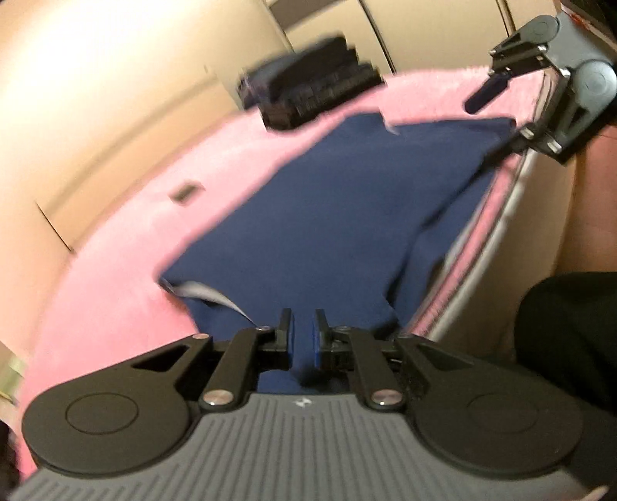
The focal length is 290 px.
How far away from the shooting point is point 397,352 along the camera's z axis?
8.4 cm

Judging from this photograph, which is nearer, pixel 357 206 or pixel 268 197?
pixel 357 206

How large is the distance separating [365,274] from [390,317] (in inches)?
1.99

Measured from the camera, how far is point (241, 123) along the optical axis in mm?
1246

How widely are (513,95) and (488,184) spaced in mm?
281

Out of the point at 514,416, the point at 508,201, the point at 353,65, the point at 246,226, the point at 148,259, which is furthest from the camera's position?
the point at 353,65

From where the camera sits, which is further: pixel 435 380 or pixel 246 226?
pixel 246 226

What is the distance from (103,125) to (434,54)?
186.6 centimetres

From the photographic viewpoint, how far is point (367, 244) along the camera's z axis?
0.234 m

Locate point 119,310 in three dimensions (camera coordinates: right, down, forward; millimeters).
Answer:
(-303, 100, 390)

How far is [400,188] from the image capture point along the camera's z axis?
0.269m

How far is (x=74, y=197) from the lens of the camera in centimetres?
125.4

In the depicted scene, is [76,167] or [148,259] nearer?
[148,259]

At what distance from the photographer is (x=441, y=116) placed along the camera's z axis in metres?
0.374

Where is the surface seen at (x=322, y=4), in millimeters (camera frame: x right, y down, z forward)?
(103, -1523, 1307)

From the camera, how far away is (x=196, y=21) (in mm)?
1312

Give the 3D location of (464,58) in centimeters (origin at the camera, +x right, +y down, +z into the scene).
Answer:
(79.5, -95.0, 103.7)

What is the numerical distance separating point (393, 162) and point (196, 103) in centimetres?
164.0

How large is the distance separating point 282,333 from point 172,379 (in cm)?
5.0

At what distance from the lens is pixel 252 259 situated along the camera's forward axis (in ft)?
0.993

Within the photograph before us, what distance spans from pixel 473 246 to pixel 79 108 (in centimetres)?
185.4

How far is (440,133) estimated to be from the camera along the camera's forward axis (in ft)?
1.042

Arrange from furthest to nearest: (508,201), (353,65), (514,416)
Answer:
(353,65) > (508,201) > (514,416)
